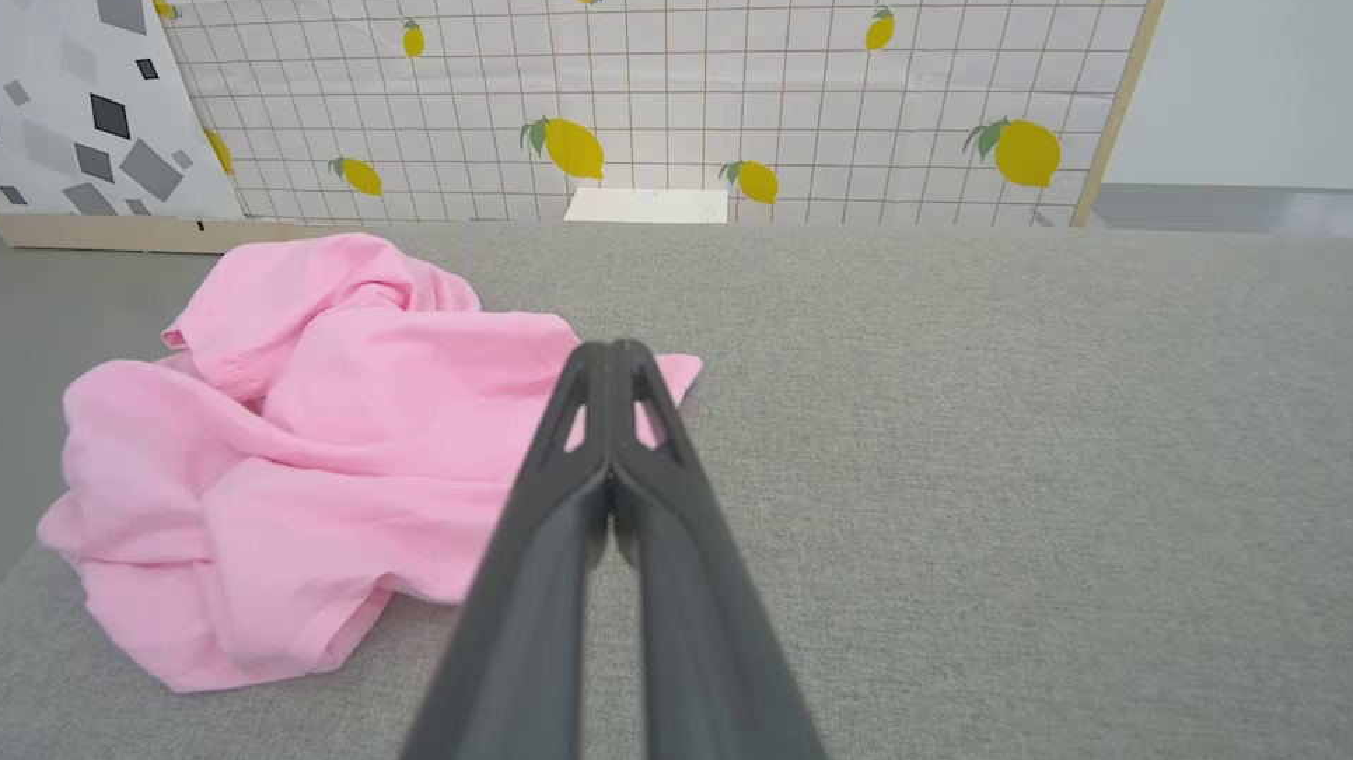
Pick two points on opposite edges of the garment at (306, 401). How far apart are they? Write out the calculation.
Real size ≈ 19.0 cm
Edges: (177, 690), (379, 239)
Size in pixels = √((379 - 177)² + (690 - 239)²) = 494 px
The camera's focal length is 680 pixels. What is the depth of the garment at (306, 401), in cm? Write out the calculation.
Distance from the camera = focal length · real size / size in pixels = 680 · 19.0 / 494 = 26.2 cm
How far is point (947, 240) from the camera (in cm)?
41.6
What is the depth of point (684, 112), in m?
0.892
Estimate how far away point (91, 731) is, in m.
0.224
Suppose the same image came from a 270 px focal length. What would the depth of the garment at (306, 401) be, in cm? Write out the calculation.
Distance from the camera = focal length · real size / size in pixels = 270 · 19.0 / 494 = 10.4 cm
